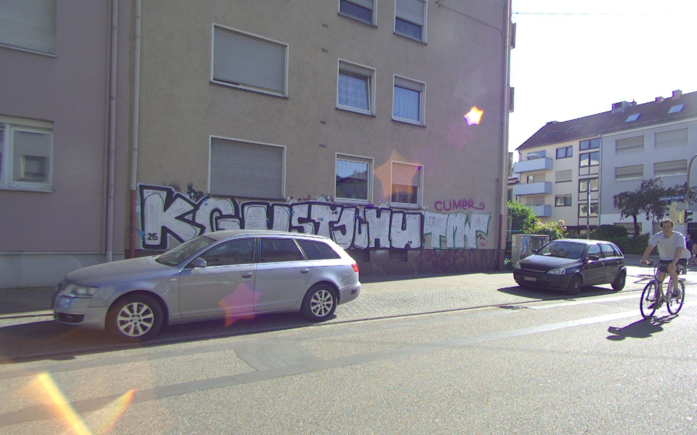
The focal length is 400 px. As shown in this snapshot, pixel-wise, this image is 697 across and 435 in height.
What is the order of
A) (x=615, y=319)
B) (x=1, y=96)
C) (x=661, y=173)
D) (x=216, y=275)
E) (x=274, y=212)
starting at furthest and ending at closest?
1. (x=661, y=173)
2. (x=274, y=212)
3. (x=1, y=96)
4. (x=615, y=319)
5. (x=216, y=275)

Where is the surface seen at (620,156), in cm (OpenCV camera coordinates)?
(2831, -612, 4244)

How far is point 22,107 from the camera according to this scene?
8022 millimetres

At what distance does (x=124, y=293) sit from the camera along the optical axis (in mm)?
5085

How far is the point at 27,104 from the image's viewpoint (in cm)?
807

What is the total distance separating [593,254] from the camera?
11.0 m

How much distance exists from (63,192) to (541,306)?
10.4 meters

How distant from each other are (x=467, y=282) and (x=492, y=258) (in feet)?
15.6

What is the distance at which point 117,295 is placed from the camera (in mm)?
5368

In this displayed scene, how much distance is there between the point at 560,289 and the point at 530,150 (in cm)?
4272

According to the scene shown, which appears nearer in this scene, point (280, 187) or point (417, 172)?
point (280, 187)

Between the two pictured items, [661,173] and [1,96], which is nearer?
[1,96]

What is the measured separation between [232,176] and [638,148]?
44.8 m

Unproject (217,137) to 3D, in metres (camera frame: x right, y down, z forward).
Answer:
(-3.39, -1.98, 10.25)

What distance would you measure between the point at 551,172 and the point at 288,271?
49.8m

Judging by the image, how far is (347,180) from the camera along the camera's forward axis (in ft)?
48.1

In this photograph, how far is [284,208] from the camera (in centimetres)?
1111

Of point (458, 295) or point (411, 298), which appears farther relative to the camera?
point (458, 295)

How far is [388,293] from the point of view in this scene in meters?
9.26

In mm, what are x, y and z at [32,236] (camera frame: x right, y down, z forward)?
(-6572, 388, 8072)

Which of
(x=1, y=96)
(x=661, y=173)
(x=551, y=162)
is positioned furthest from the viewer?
(x=551, y=162)

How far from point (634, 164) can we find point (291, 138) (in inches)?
1702

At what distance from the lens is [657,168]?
131ft
